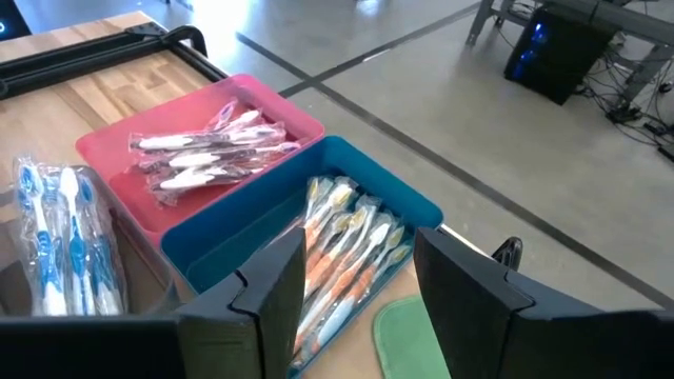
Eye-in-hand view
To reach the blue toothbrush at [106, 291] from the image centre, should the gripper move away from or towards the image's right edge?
away from
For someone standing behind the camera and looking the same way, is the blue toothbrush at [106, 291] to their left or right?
left
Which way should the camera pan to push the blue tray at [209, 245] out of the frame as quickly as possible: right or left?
right
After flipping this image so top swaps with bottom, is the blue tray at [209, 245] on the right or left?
left
